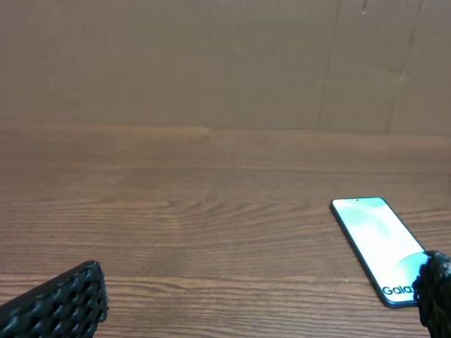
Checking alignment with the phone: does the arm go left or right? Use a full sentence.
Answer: For alignment with the phone, the direction of travel is right.
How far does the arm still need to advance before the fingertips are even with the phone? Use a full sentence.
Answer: The fingertips would draw level with the phone after a forward move of 0.189 metres.
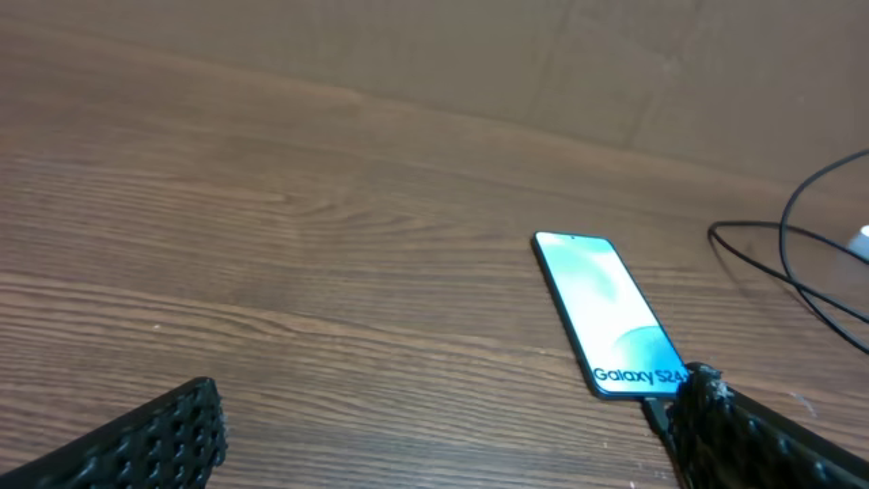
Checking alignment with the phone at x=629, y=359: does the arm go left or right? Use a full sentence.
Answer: For alignment with the phone, the direction of travel is right.
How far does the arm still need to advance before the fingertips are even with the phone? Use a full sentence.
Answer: The fingertips would draw level with the phone after a forward move of 0.158 metres.
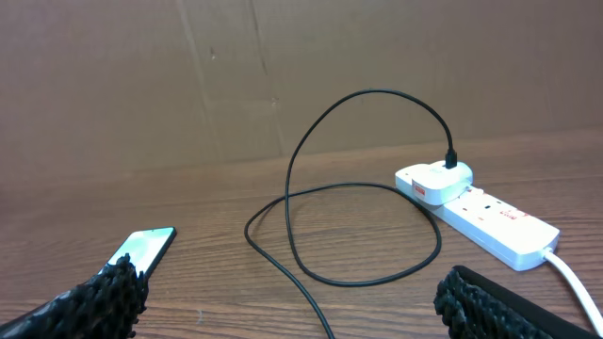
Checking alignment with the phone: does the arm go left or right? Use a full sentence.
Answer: For alignment with the phone, the direction of travel is left.
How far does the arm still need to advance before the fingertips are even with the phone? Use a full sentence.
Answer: The fingertips would draw level with the phone after a forward move of 0.274 metres.
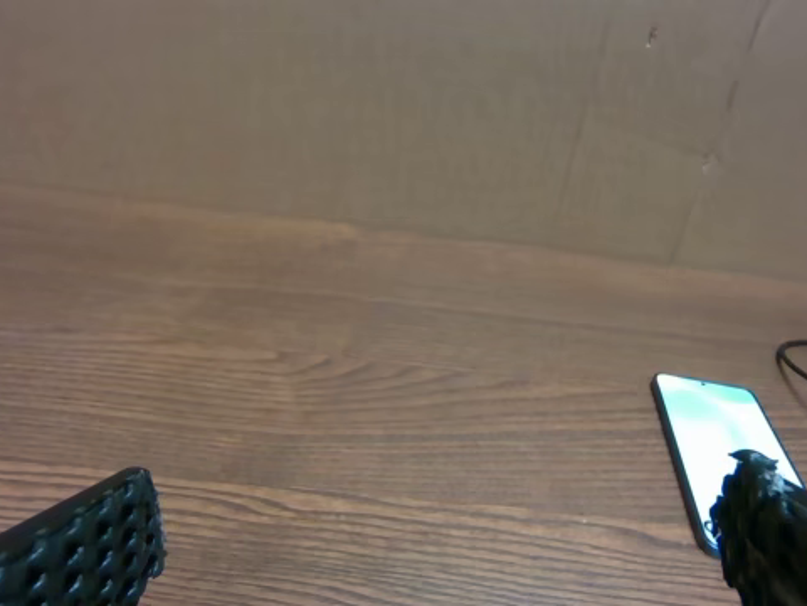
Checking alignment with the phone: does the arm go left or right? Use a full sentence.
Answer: For alignment with the phone, the direction of travel is right.
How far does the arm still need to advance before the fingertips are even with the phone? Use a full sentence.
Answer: The fingertips would draw level with the phone after a forward move of 0.232 metres.
